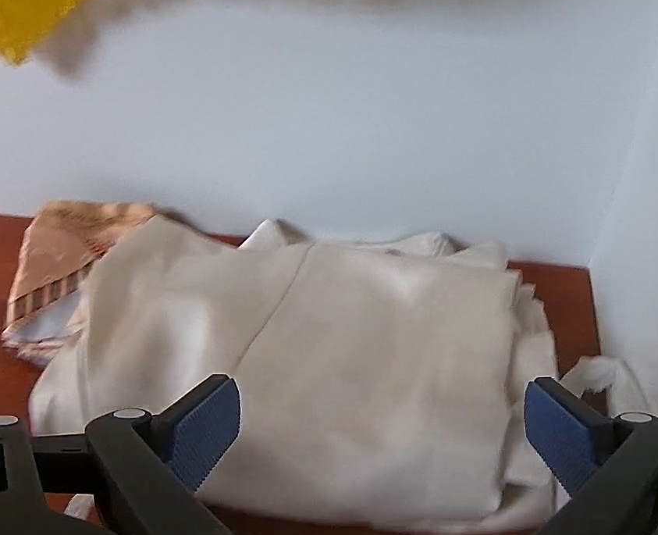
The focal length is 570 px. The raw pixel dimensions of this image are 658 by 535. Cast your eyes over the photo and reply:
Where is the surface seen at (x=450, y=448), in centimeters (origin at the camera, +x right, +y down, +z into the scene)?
(6.1, 9.3, 28.2)

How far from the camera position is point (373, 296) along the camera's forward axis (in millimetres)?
353

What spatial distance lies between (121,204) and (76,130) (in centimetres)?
7.4

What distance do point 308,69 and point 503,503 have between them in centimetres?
30.0

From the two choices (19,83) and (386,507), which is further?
(19,83)

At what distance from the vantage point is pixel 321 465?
0.975 feet

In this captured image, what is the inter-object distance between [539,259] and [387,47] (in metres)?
0.224

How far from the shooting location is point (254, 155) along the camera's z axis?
43.7 centimetres

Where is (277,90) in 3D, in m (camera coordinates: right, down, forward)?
(-0.037, -0.123, 0.391)

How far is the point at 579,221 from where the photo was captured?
429 millimetres

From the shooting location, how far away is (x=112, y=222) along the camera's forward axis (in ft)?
1.511

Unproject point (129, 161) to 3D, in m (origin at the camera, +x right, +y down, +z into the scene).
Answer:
(-0.168, -0.087, 0.462)

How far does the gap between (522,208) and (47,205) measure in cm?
39.2

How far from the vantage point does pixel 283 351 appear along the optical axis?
1.081 feet

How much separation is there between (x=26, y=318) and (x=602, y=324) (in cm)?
45.1

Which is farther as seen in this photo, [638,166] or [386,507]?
[638,166]

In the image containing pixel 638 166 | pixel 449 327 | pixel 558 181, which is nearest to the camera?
pixel 449 327

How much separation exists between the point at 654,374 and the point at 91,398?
13.46 inches

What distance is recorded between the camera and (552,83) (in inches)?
13.74

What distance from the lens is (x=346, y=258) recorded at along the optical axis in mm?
385

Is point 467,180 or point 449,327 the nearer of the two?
point 449,327

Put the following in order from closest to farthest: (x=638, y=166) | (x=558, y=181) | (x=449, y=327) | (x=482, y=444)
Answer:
(x=482, y=444)
(x=449, y=327)
(x=638, y=166)
(x=558, y=181)

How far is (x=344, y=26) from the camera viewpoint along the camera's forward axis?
348 mm
